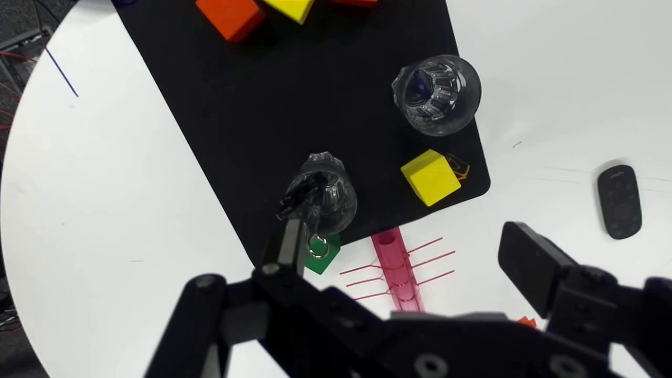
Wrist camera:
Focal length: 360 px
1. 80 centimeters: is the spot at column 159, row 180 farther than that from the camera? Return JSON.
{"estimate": false}
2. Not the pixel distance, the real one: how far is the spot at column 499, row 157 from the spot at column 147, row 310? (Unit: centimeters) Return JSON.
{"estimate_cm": 58.5}
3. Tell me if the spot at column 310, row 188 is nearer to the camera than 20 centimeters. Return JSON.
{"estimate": false}
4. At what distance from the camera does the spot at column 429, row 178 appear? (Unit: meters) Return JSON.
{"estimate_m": 0.453}
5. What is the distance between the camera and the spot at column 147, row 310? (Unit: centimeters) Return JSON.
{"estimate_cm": 57.8}
